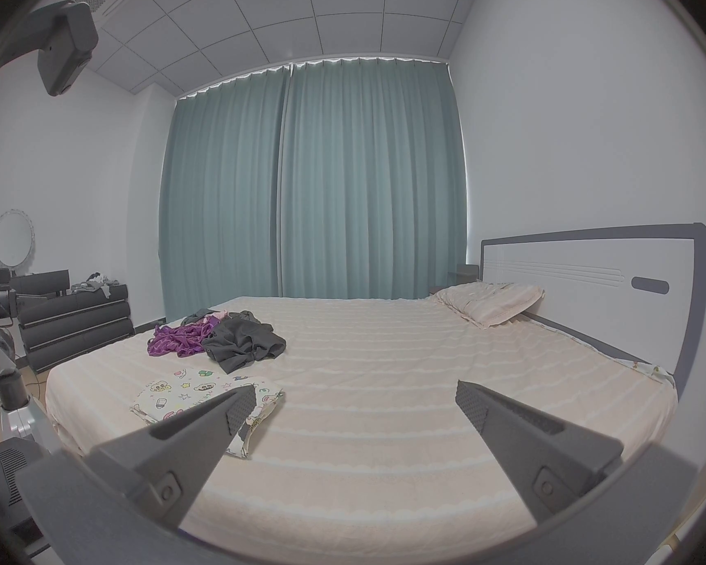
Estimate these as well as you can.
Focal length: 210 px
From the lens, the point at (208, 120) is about 1.7 meters away.
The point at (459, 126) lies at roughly 1.6 meters from the camera.
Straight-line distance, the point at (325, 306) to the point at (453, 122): 2.1 meters.
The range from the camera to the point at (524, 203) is 1.0 meters.
